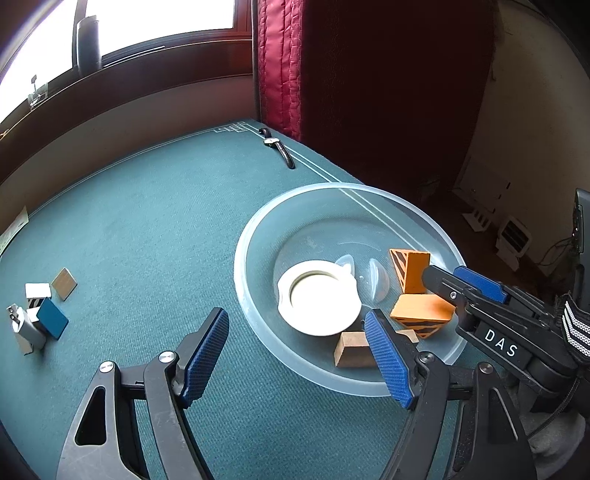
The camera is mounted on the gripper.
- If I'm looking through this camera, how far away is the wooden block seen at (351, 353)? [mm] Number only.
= 141
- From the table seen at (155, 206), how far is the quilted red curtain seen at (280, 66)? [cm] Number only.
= 36.3
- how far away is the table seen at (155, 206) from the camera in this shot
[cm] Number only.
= 26.5
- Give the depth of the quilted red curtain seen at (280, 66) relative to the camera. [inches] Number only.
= 13.8
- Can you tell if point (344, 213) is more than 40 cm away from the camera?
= no
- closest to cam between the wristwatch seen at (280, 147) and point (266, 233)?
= point (266, 233)
